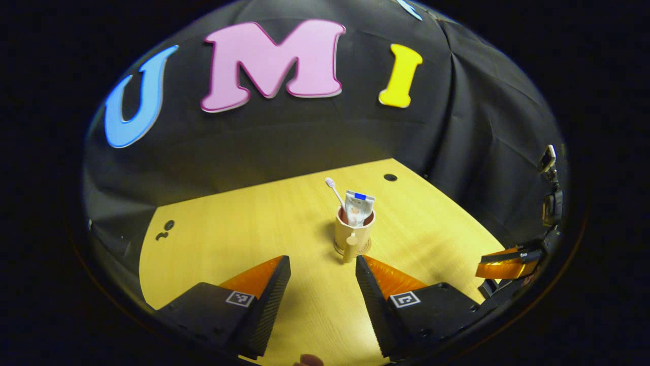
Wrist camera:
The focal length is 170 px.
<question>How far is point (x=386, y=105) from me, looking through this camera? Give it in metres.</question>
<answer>~0.464 m.</answer>
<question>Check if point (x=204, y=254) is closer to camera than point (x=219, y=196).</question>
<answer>Yes.</answer>
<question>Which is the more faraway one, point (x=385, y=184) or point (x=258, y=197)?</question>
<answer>Point (x=385, y=184).</answer>
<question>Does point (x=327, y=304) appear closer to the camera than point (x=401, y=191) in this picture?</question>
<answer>Yes.</answer>
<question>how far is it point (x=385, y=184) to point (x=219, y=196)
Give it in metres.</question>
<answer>~0.621 m.</answer>
